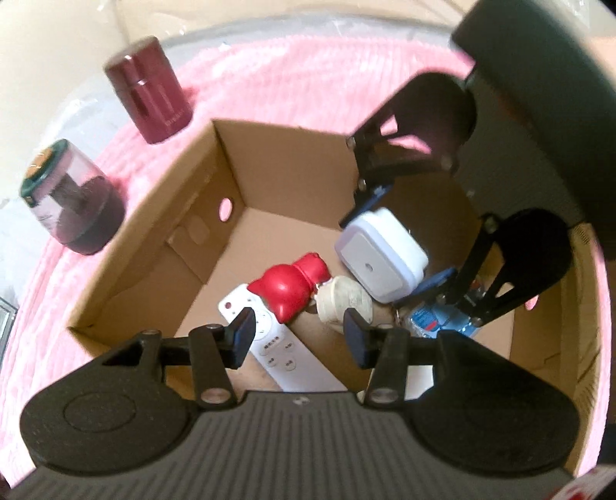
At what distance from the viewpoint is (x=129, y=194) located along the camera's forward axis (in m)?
0.398

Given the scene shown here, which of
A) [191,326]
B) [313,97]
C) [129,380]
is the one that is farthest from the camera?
[313,97]

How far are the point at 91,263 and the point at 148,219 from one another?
25.1 centimetres

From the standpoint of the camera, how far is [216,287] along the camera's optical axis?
0.942ft

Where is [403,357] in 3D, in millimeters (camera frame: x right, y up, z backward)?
(31, -34, -77)

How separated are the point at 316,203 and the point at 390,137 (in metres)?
0.140

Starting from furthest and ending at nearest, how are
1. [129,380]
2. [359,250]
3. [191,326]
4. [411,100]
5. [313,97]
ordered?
[313,97], [191,326], [359,250], [411,100], [129,380]

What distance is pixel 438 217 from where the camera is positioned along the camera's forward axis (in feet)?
0.696

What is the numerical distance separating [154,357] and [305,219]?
25.2cm

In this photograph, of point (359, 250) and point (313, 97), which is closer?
point (359, 250)

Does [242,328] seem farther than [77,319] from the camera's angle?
No

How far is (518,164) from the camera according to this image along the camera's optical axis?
9.9 centimetres

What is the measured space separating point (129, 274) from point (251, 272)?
0.130 m

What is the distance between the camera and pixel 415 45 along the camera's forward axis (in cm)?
51.3

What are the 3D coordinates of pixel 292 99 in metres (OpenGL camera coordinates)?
(-0.013, 0.244, -0.444)

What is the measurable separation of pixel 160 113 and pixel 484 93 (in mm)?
499

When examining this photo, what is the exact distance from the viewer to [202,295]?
283mm

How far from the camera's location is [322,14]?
2.288 ft

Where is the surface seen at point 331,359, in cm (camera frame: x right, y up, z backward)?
(2.8, -10.1, -23.7)

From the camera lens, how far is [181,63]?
69.3 centimetres

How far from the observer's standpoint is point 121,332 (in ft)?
0.629

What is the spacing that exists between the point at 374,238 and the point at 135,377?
0.160m
